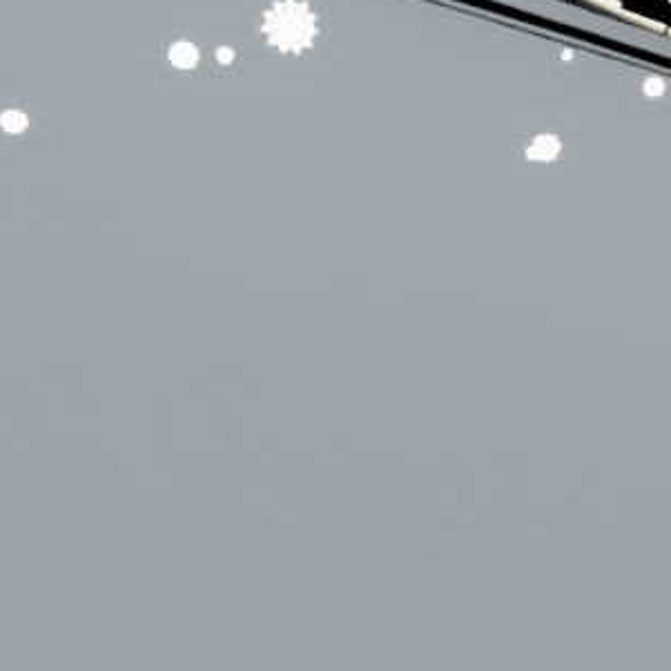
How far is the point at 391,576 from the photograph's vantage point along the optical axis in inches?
92.9

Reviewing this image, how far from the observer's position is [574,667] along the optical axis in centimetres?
233

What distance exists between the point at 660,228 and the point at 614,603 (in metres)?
4.04

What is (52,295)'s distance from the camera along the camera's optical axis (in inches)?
109

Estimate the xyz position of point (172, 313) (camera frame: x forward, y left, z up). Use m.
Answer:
(2.93, 0.66, 0.11)

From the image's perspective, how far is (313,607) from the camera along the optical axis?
219 centimetres

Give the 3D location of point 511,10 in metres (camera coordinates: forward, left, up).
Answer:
(11.49, -3.04, 5.65)

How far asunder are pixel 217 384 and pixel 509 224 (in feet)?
9.05

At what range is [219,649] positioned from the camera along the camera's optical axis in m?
2.01

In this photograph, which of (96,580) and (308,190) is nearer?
(96,580)

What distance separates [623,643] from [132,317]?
2.06 meters

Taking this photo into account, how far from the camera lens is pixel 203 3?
6.49m

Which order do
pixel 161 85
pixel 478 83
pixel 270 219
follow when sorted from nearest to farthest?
1. pixel 270 219
2. pixel 161 85
3. pixel 478 83

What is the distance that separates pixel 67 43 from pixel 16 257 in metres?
2.52

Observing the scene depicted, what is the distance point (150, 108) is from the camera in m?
4.32

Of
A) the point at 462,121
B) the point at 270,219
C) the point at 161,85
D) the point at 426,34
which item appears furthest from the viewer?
the point at 426,34

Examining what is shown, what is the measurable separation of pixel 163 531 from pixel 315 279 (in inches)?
61.9

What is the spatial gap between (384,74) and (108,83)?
122 inches

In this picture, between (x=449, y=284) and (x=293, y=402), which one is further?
(x=449, y=284)

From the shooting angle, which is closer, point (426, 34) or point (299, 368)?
point (299, 368)

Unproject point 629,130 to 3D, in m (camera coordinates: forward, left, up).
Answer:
(8.21, -3.54, 2.50)

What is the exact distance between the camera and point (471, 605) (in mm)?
2368

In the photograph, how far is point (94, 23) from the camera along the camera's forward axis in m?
5.13
